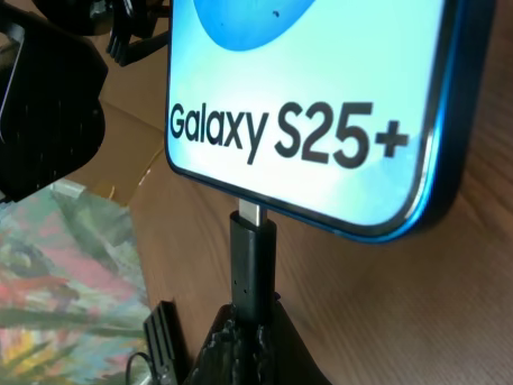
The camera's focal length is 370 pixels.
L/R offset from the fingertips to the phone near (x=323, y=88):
Right: 1.5 centimetres
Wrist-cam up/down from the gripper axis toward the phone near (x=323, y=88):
Up
